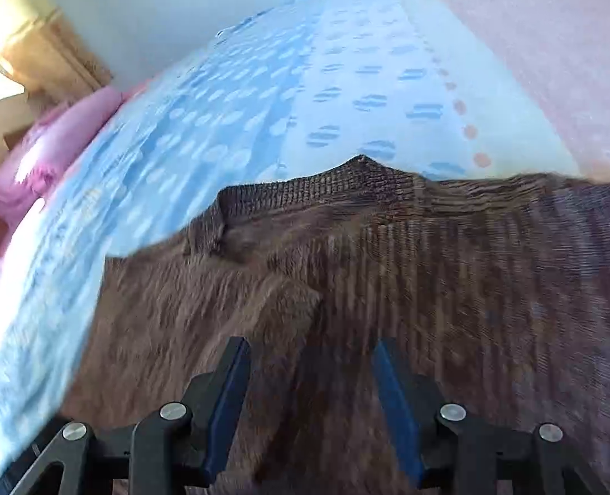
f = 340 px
Of pixel (288, 484) and pixel (304, 326), which sits deeper in the scene?

Pixel (304, 326)

Looking at this photo, what's the depth of pixel (157, 451)?

Around 5.9 cm

How much extra depth does pixel (165, 284) have over pixel (408, 287)?

Around 8.8 cm

